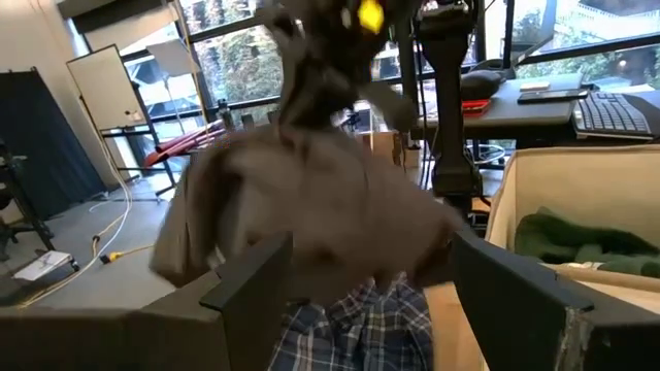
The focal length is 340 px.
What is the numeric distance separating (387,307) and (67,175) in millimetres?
5386

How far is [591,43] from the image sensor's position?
2.779m

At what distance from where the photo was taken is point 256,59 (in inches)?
150.89

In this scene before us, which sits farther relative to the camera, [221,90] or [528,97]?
[221,90]

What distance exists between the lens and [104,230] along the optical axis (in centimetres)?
365.9

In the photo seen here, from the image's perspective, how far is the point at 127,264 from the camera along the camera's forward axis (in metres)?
2.831

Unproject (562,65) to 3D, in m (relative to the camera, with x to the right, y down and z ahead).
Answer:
(2.031, -1.095, 2.922)

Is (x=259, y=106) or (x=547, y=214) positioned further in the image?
(x=259, y=106)

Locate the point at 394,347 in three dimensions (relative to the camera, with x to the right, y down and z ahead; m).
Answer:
(0.082, 0.212, 0.442)

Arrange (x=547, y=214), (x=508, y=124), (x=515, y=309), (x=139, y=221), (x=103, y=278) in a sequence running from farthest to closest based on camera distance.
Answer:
(x=139, y=221), (x=103, y=278), (x=508, y=124), (x=547, y=214), (x=515, y=309)

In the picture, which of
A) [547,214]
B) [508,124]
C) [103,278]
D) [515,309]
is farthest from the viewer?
[103,278]

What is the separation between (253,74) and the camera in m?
3.922

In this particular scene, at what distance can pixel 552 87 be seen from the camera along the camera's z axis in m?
1.125

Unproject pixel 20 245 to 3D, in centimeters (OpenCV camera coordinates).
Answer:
(-331.8, 60.3, 350.3)

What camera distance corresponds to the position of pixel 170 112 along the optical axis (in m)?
4.344

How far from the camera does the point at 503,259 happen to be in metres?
0.081

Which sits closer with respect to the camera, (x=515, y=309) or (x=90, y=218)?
(x=515, y=309)

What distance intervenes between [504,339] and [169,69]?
13.794 feet

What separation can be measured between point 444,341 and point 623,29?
3459 millimetres

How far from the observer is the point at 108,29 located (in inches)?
164.23

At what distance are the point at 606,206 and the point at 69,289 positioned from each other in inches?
132.68

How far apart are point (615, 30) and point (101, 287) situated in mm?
4583

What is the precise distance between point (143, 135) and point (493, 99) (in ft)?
15.020
